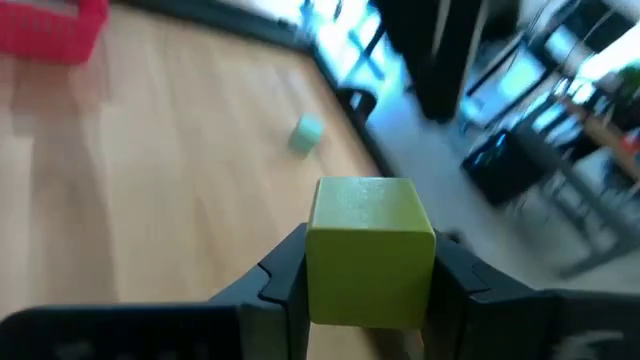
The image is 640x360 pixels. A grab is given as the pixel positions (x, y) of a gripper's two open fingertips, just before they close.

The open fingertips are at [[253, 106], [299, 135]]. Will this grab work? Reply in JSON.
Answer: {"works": false, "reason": "finger_hits_object"}

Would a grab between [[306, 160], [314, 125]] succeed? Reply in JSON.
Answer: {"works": true}

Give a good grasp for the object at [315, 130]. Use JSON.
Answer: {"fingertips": [[284, 126], [320, 148]]}

